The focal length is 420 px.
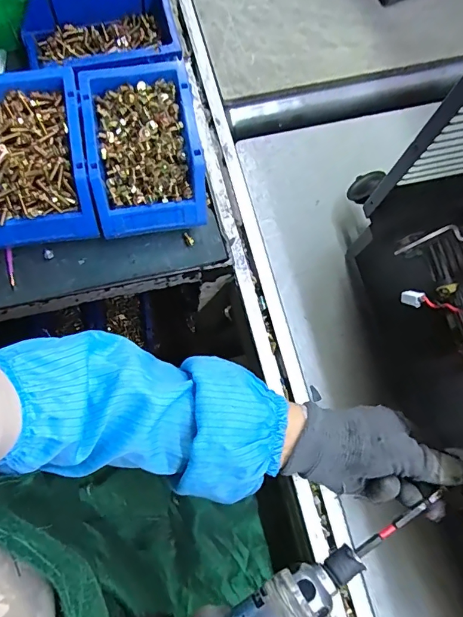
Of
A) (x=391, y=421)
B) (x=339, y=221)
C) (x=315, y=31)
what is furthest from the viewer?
(x=315, y=31)

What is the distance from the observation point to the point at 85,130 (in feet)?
1.325

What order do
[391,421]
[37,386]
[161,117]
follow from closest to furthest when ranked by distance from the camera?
1. [37,386]
2. [391,421]
3. [161,117]

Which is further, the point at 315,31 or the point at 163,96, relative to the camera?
the point at 315,31

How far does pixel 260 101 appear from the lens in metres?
0.543

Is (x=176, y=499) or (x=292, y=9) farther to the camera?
(x=292, y=9)

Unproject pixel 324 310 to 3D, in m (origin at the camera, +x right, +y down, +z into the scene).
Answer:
(0.100, 0.003, 0.474)

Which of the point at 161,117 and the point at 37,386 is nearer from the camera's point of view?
the point at 37,386

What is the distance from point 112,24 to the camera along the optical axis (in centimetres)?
46.4

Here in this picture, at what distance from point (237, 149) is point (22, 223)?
0.259m

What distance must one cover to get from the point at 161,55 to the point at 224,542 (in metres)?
0.515

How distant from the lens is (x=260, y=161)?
51.6 centimetres

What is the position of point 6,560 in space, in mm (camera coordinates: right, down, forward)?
(-120, 134, 209)

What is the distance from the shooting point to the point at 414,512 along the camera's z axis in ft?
1.070

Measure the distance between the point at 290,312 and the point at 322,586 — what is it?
10.26 inches

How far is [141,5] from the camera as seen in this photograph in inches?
18.33

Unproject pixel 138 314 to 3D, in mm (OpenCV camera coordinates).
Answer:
(-186, 13, 828)

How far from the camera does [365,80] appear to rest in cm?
56.3

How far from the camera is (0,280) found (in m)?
0.425

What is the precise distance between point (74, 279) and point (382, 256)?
32.3 cm

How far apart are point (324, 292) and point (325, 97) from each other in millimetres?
263

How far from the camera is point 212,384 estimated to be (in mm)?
317

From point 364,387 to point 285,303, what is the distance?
123mm
